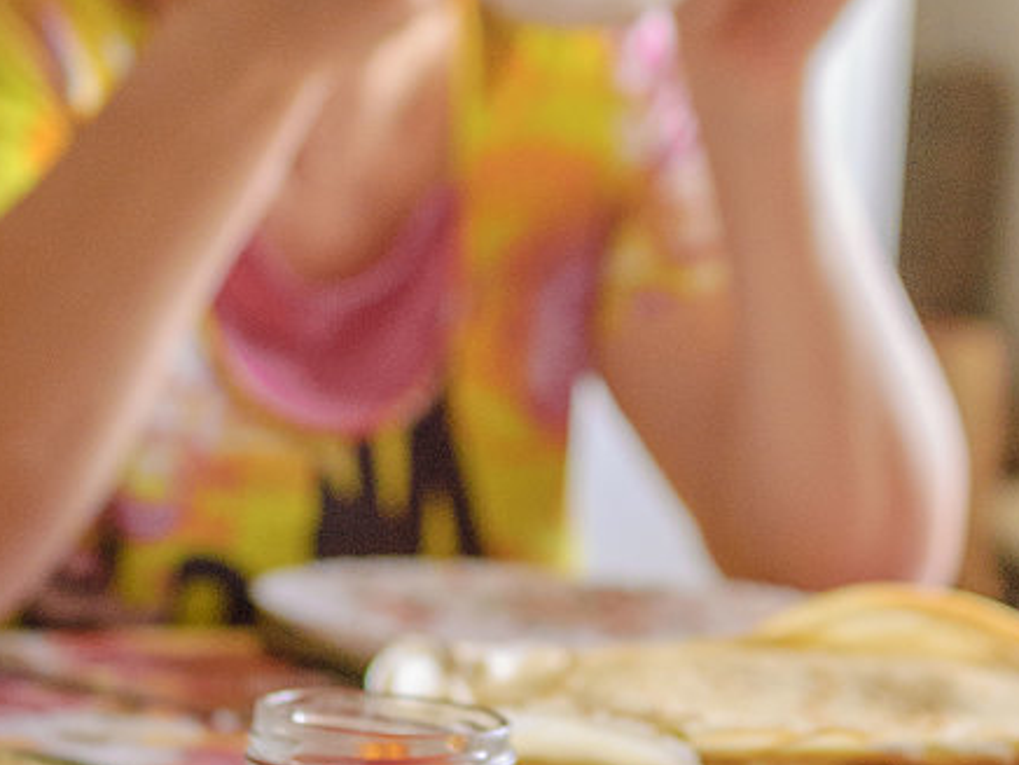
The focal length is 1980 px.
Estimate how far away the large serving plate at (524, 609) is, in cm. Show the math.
Edge pixels: (252, 602), (792, 602)
True span ≈ 29.0 cm
Apparent span = 792 - 252 = 540 px
Distance from the camera = focal length · true span / apparent span = 1980 · 29.0 / 540 = 106.3 cm
